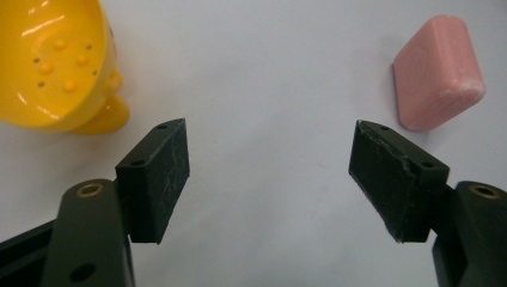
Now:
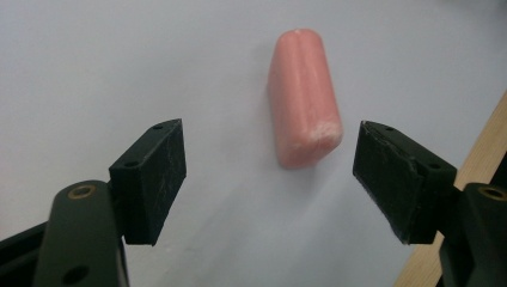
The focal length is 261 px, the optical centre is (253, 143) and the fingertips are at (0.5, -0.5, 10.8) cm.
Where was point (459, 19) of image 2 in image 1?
out of view
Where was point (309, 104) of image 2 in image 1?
[459, 64]
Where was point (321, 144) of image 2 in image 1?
[468, 94]
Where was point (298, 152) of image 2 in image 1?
[441, 101]
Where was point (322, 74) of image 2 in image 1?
[468, 48]
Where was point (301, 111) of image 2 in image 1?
[452, 68]
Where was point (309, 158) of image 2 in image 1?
[444, 112]
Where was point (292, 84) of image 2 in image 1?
[443, 50]
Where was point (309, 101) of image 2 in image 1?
[459, 62]
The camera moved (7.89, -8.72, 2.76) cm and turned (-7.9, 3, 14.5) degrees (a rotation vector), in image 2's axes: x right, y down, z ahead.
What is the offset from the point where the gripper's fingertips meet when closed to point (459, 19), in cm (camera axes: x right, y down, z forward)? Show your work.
Match in image 1: out of view, so can't triangulate
Estimated depth ≈ 24.5 cm
Right of the camera ≈ 19.6 cm
Down from the camera ≈ -11.8 cm
Offset = (right, down, depth) - fingertips = (19.6, -11.8, 24.5) - (0.5, -0.5, 10.8) = (19.1, -11.3, 13.7) cm
Between the fingers? no
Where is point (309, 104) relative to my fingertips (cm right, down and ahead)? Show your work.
Match in image 1: (459, 64)
Lens distortion: small
Corrected for the turn = (459, 64) rotated by (7.9, -3, -14.5) degrees = (419, -23)
Shift in y = -23 - 104 = -127 px
Pixels from centre = -23 - 143 = -166 px
Depth = (focal length · move down - pixels from centre · move ahead) / shift = (261 · (-8.72) - (-166) · 2.76) / (-127) = (-2275.92 - (-458.16)) / (-127) = -1817.76 / (-127) = 14.3 cm
Right of the camera = (x - centre x) · depth / focal length = (309 - 253) · 14.3 / 261 = 3.1 cm
Down from the camera = (y - centre y) · depth / focal length = (104 - 143) · 14.3 / 261 = -2.1 cm
Offset = (right, down, depth) - fingertips = (3.1, -2.1, 14.3) - (0.5, -0.5, 10.8) = (2.6, -1.6, 3.5) cm
Between the fingers? no
